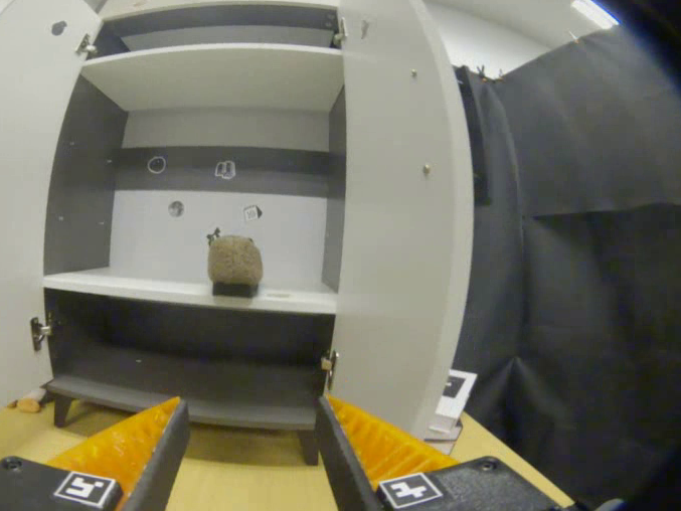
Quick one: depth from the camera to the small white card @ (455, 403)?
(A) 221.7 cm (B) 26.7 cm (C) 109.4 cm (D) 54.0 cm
(D)
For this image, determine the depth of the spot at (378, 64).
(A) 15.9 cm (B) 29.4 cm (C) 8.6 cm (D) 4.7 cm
(B)
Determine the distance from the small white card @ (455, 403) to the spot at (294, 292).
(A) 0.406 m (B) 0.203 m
(A)
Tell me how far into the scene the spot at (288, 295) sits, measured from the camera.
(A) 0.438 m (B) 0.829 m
(A)
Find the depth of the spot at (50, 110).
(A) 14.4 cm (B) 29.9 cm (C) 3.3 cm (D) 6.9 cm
(B)
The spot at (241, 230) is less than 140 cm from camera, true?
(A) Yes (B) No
(A)
